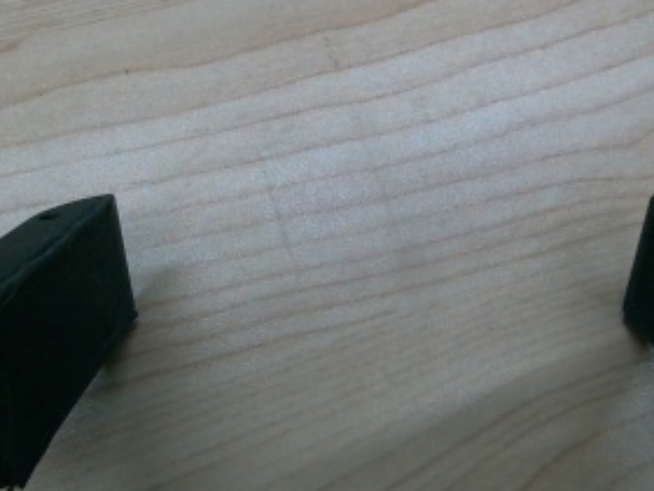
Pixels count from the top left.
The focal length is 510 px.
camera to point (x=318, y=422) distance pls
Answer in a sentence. Point (x=318, y=422) sits 92 millimeters from the camera.
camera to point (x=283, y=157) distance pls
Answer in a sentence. Point (x=283, y=157) sits 109 millimeters from the camera.
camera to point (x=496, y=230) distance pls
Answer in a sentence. Point (x=496, y=230) sits 103 millimeters from the camera.
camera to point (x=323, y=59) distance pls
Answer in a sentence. Point (x=323, y=59) sits 118 millimeters from the camera.
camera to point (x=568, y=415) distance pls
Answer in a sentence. Point (x=568, y=415) sits 91 millimeters from the camera.
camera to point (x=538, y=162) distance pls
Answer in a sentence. Point (x=538, y=162) sits 108 millimeters from the camera.
